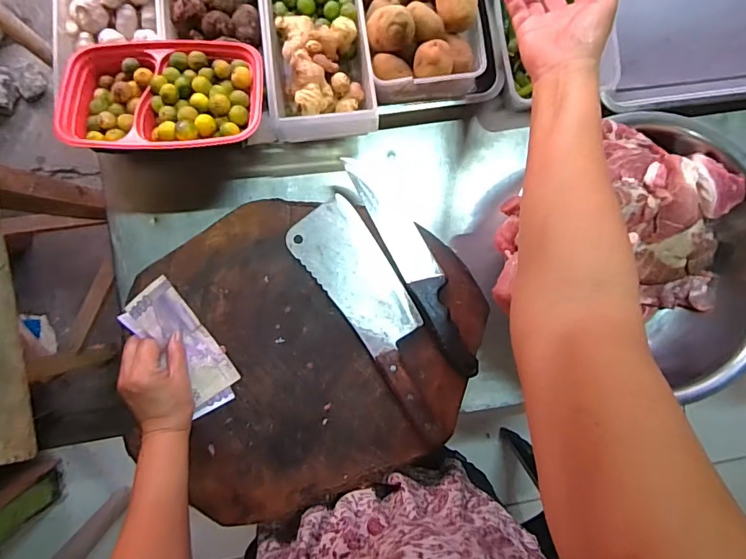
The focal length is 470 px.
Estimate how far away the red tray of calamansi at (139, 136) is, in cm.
53.7
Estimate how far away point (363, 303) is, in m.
0.582
